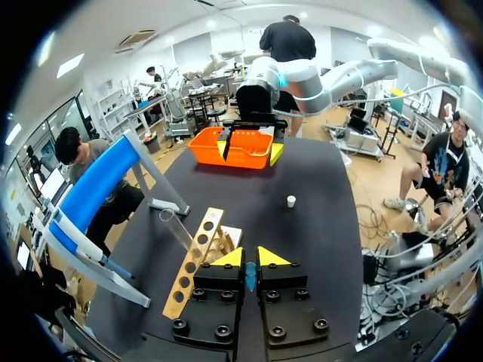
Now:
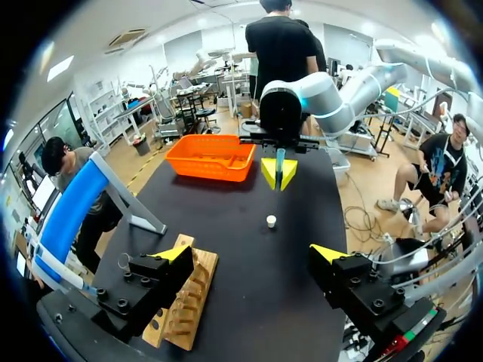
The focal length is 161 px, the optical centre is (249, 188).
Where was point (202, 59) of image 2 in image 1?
[216, 59]
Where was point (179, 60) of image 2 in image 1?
[189, 62]
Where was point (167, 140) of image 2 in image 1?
[178, 139]
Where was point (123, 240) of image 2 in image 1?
[144, 222]
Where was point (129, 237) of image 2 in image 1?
[149, 220]
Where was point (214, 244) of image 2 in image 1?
[238, 221]
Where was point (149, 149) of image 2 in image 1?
[160, 147]
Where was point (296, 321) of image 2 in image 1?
[318, 293]
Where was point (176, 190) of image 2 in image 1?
[197, 176]
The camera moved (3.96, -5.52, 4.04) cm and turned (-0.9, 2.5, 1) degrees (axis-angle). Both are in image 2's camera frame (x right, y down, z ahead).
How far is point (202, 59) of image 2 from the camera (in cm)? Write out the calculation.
Same point in image 1: (216, 59)
Lens distortion: too large to triangulate
Depth ≈ 103.2 cm
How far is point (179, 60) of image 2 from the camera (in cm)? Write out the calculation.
Same point in image 1: (189, 62)
Lens distortion: too large to triangulate
Depth ≈ 380.6 cm
